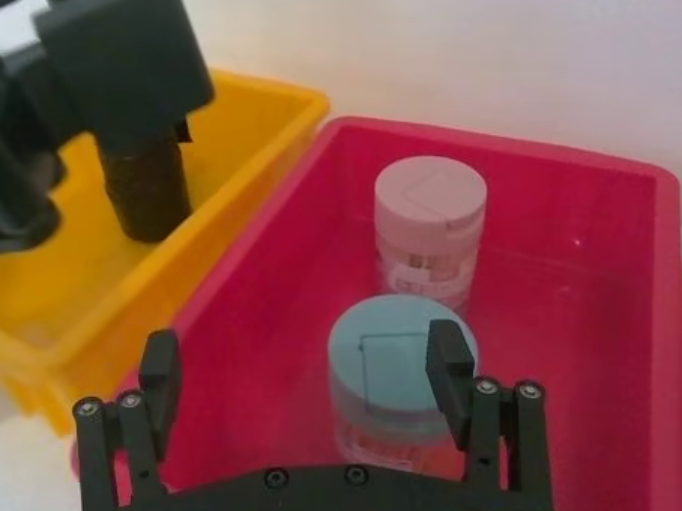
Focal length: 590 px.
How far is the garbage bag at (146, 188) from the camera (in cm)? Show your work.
Physical size ≈ 4.8 cm
Endpoints: (108, 196), (186, 181)
Size in pixels = sqrt((186 - 108)^2 + (196 - 181)^2) = 79 px
Depth = focal length * physical size / size in pixels = 590 * 4.8 / 79 = 35.8 cm
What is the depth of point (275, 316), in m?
0.308
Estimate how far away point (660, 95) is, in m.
0.325
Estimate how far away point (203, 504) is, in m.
0.109
